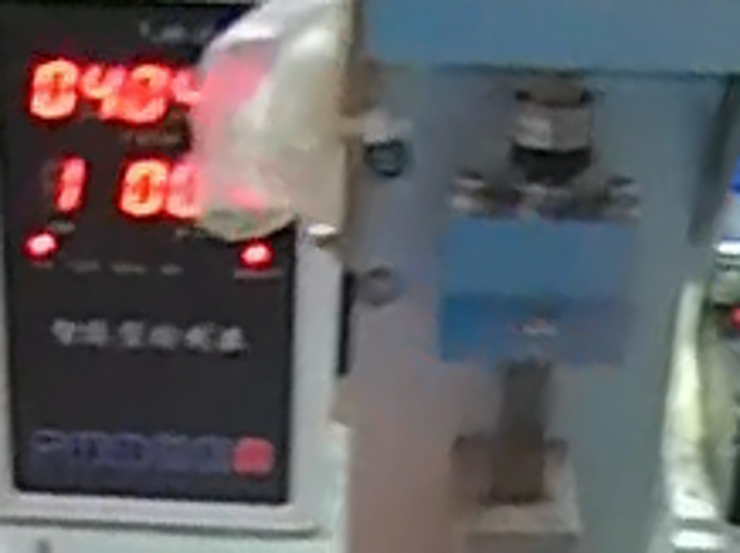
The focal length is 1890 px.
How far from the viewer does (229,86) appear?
389mm

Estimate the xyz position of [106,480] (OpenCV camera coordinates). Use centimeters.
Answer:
(-8.2, 6.3, 58.5)

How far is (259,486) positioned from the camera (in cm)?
58.3

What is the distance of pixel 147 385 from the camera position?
22.60 inches

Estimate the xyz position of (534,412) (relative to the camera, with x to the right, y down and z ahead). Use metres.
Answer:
(0.034, 0.028, 0.390)

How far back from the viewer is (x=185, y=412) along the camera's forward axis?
0.574 meters

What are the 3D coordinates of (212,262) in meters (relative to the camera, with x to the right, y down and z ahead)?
(-0.047, -0.004, 0.558)

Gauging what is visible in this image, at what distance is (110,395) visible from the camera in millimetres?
576

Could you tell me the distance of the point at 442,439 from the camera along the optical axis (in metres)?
0.423

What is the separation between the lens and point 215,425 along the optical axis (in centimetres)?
57.5

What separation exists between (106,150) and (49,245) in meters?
0.034

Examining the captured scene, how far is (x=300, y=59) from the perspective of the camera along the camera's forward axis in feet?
1.240

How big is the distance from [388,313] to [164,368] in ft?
0.576

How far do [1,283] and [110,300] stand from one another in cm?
3.3

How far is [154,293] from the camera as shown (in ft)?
1.844
